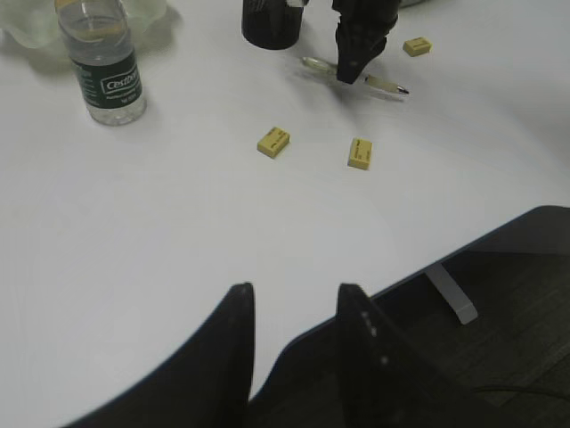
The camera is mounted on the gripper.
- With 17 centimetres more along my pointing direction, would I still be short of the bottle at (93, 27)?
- yes
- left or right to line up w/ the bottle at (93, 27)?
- left
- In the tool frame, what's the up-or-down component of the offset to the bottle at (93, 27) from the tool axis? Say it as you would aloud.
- up eight centimetres
